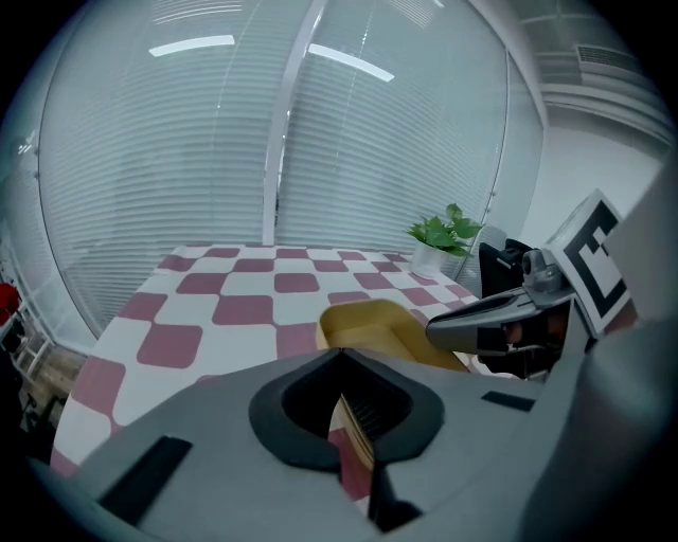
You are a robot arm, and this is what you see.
Query: Tell me which of the yellow container at (364, 324) and point (304, 382) is more distant from the lens. Answer in a sentence.
Result: That would be the yellow container at (364, 324).
Query: Work out how much farther point (361, 294) lies from the camera than point (409, 375) does. Answer in a sentence.
Result: Depth difference is 0.234 m.
Query: camera to point (399, 242) distance pls
Tell me briefly.
Result: 0.619 m.
